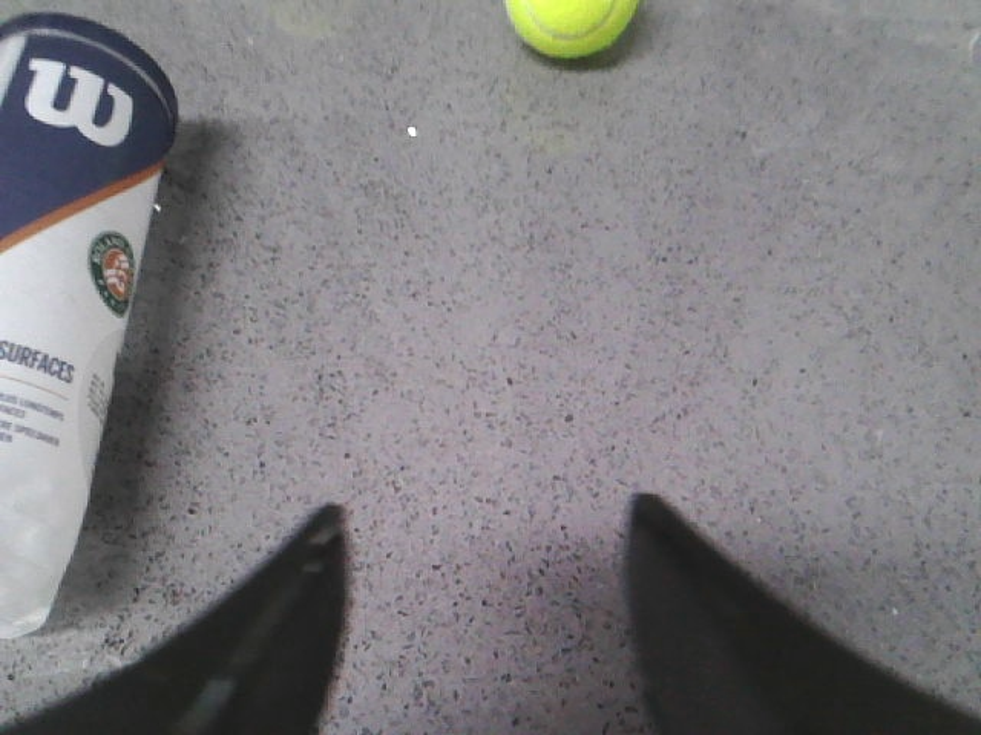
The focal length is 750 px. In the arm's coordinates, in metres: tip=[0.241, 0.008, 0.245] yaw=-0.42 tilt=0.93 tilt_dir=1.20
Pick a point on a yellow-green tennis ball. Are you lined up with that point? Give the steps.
Yellow-green tennis ball: pixel (563, 29)
Where the gripper would land if lowered vertically: (534, 699)
Gap right in the picture ≈ 0.026 m
Gap up in the picture ≈ 0.281 m
Picture right, in the arm's axes = (cos(yaw), sin(yaw)) = (cos(-0.42), sin(-0.42)) = (0.913, -0.408)
Picture up, in the arm's axes = (-sin(yaw), cos(yaw)) = (0.408, 0.913)
Move = gap right × picture right + gap up × picture up = 0.026 × (0.913, -0.408) + 0.281 × (0.408, 0.913) = (0.138, 0.246) m
Target = tip + move = (0.241, 0.008) + (0.138, 0.246) = (0.379, 0.254) m
Distance to move = √(0.138² + 0.246²) = 0.282 m
Lined up (within 0.02 m)? 0.282 ≥ 0.02, so no
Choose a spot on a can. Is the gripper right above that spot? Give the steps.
Can: pixel (86, 103)
Where the gripper would land if lowered vertically: (534, 699)
Gap right in the picture ≈ -0.151 m
Gap up in the picture ≈ 0.188 m
Picture right, in the arm's axes = (cos(yaw), sin(yaw)) = (cos(-0.42), sin(-0.42)) = (0.913, -0.408)
Picture up, in the arm's axes = (-sin(yaw), cos(yaw)) = (0.408, 0.913)
Move = gap right × picture right + gap up × picture up = -0.151 × (0.913, -0.408) + 0.188 × (0.408, 0.913) = (-0.061, 0.233) m
Target = tip + move = (0.241, 0.008) + (-0.061, 0.233) = (0.180, 0.241) m
Distance to move = √((-0.061)² + 0.233²) = 0.241 m
Lined up (within 0.02 m)? 0.241 ≥ 0.02, so no
